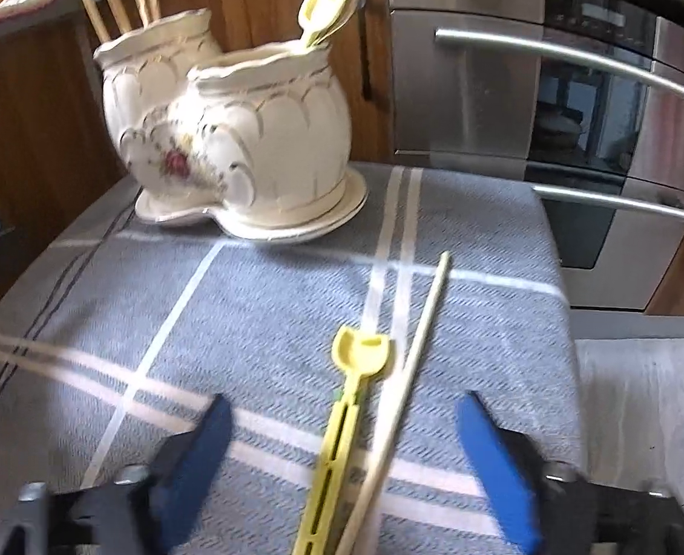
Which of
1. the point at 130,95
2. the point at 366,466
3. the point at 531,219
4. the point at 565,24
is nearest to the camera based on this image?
the point at 366,466

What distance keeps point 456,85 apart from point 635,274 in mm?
526

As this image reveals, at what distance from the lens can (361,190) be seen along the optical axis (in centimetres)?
23.5

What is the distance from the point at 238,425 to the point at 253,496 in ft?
0.109

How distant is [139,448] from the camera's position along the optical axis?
0.453ft

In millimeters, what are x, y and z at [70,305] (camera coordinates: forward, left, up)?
(216, 195, -16)

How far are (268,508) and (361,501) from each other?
0.035 metres

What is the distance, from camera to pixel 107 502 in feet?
0.187

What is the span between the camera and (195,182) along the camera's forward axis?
0.726 feet

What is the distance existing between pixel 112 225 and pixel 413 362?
0.928 ft

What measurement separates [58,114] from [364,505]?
620 mm

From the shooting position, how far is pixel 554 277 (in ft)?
0.644

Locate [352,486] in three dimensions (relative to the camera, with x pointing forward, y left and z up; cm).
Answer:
(12.3, -0.4, -7.8)

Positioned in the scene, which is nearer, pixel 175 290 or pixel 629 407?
pixel 175 290

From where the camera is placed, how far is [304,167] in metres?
0.190

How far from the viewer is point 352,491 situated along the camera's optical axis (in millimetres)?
122

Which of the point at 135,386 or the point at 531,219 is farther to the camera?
the point at 531,219

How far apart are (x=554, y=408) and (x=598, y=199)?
1.563ft

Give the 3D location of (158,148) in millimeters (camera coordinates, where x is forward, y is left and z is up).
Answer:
(202, 113, 82)

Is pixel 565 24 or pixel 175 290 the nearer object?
pixel 175 290

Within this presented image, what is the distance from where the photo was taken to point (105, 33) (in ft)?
0.583

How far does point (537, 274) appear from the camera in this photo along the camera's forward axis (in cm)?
19.8

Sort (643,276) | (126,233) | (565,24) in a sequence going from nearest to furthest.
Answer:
(126,233) < (565,24) < (643,276)
